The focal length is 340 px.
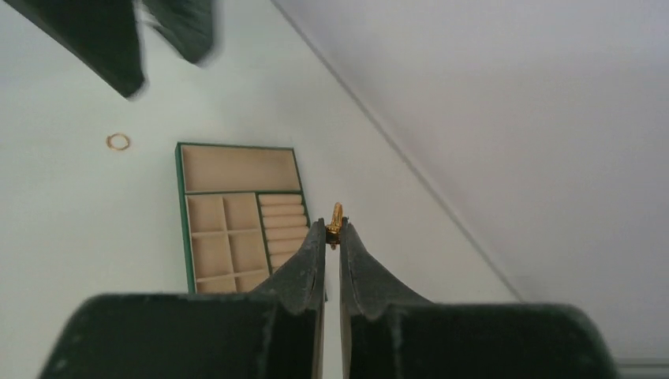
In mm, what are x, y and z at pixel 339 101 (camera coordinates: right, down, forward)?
(4, -160, 619)

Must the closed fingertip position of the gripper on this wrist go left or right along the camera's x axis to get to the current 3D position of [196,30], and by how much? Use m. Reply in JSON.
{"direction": "left", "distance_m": 0.046}

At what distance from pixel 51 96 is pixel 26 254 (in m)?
0.17

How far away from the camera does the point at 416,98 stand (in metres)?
0.58

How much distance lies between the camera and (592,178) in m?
0.49

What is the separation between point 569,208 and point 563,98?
17.5 centimetres

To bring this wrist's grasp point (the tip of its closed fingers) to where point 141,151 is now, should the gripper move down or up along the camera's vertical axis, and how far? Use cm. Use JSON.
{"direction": "up", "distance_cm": 6.1}

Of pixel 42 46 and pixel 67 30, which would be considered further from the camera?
pixel 42 46

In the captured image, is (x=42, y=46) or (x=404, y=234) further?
(x=404, y=234)

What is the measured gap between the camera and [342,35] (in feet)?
1.97

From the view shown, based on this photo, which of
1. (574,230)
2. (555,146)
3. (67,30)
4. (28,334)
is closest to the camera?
(67,30)

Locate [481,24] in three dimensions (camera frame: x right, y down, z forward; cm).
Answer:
(20.1, -23.0, 47.1)

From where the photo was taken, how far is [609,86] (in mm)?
423

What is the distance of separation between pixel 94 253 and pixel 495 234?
23.76 inches

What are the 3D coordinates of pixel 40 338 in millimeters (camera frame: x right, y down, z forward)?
(-253, 126, 287)

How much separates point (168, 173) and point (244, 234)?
0.12m

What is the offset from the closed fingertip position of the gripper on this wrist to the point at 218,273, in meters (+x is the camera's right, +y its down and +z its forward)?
(-0.131, 0.076, 0.227)

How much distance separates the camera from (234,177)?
17.18 inches

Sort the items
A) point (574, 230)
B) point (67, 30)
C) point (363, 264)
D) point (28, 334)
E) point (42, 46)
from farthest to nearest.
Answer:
point (574, 230) → point (42, 46) → point (28, 334) → point (67, 30) → point (363, 264)

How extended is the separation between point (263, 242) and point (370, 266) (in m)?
0.33

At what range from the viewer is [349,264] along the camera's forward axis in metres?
0.10

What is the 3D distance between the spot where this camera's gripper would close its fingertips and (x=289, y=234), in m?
0.29

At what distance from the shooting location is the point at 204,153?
42.3 cm

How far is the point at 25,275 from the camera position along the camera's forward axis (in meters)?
0.30

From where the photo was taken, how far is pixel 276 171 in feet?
1.53

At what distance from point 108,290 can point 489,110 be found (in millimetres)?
542

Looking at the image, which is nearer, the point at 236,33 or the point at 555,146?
the point at 555,146
